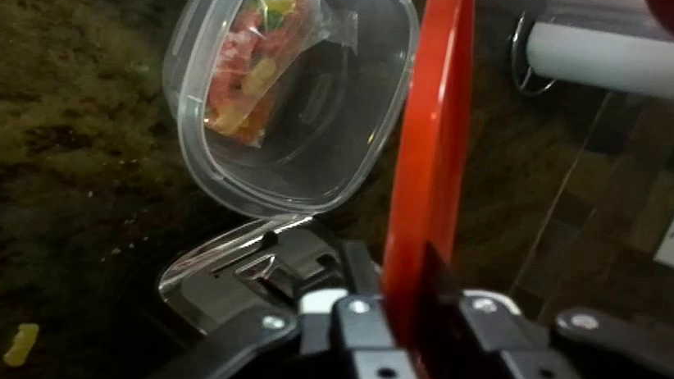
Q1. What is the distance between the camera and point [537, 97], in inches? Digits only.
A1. 27.8

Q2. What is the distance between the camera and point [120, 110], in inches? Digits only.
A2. 14.3

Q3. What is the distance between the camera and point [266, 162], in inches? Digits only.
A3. 16.5

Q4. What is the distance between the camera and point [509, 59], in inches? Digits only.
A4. 25.2

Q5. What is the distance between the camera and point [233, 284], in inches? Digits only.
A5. 14.9

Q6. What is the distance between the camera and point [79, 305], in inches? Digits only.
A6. 15.2

